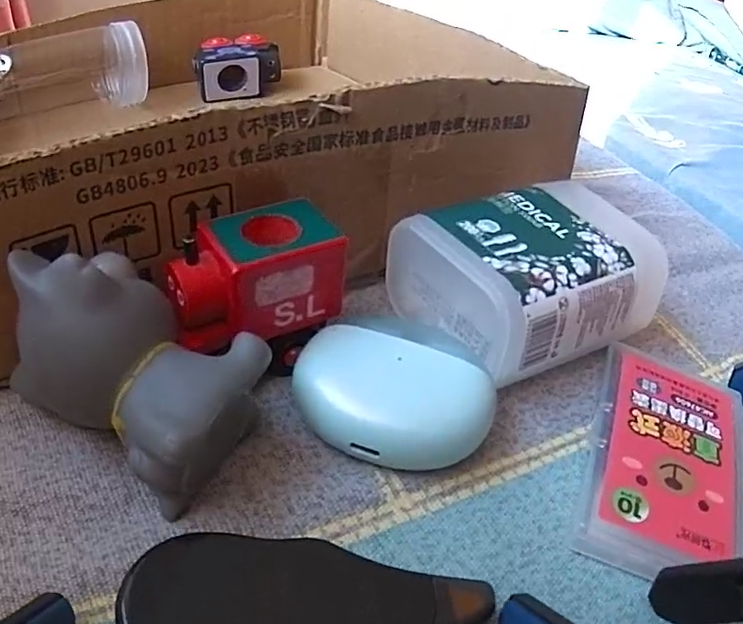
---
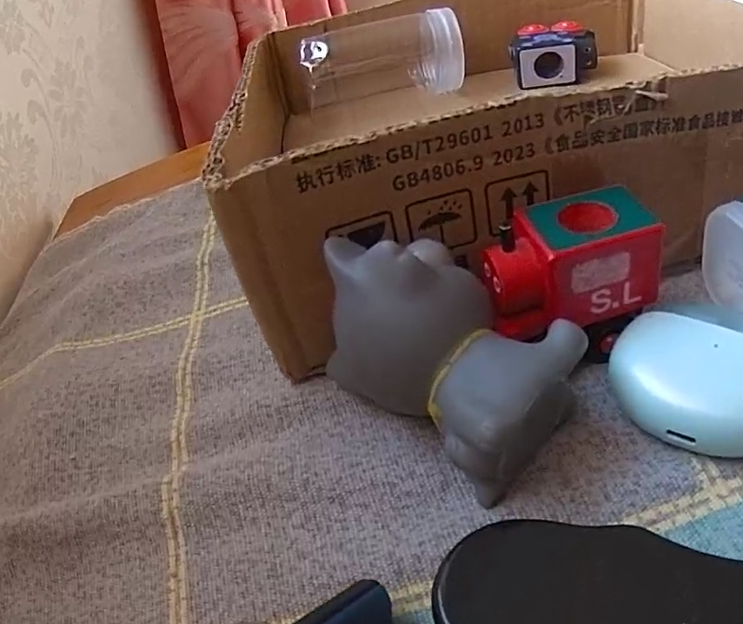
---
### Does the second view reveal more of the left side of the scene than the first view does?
yes

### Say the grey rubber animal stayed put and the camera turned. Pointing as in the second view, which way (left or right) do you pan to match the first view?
right

